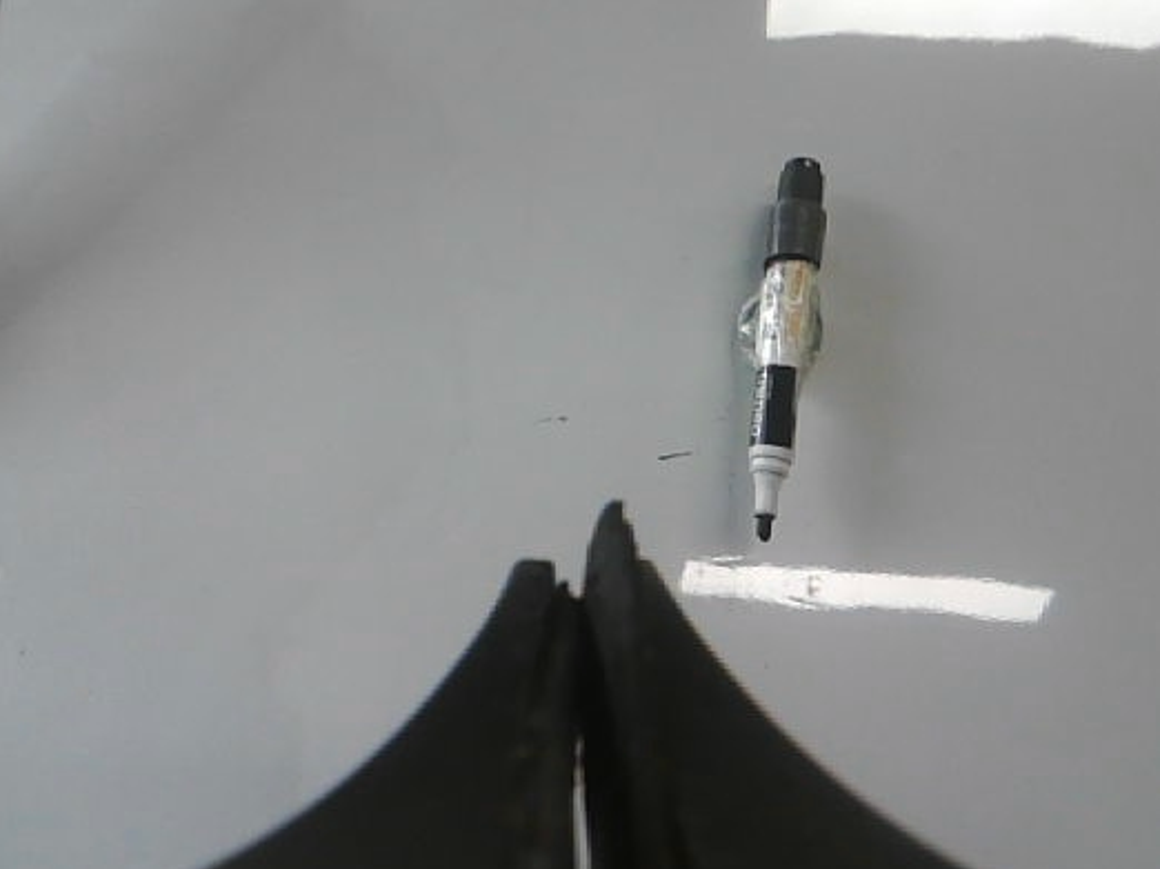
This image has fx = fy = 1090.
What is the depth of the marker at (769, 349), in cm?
38.2
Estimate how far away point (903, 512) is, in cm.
37.5
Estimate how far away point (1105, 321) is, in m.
0.392
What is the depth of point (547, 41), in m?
0.426
